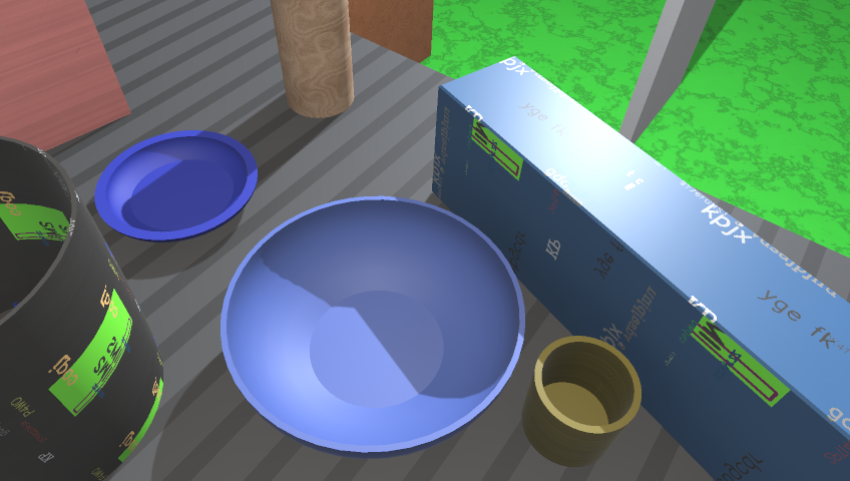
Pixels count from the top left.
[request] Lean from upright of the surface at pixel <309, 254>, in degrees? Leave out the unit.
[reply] 42
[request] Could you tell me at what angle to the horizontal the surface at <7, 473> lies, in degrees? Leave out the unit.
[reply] 88
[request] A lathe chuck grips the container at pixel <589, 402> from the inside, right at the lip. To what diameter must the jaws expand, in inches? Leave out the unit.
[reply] 1.2
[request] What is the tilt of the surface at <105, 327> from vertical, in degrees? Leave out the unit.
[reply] 1
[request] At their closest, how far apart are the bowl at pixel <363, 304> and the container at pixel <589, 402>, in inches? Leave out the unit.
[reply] 0.2
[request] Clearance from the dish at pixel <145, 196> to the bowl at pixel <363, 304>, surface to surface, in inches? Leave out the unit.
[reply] 1.5
